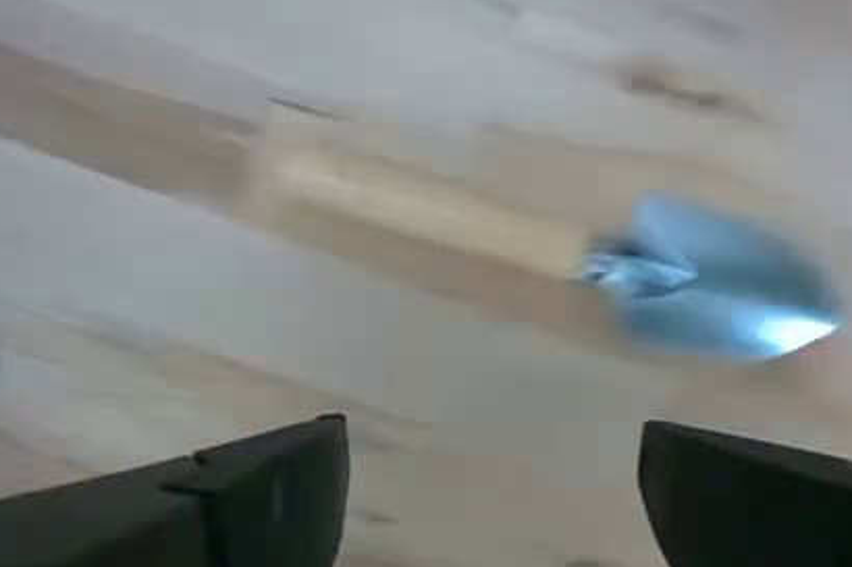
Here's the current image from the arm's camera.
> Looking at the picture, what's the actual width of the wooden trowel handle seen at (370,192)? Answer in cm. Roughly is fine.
~2 cm
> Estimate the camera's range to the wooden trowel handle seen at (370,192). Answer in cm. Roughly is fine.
~21 cm
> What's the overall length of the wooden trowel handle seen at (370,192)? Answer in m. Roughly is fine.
~0.10 m
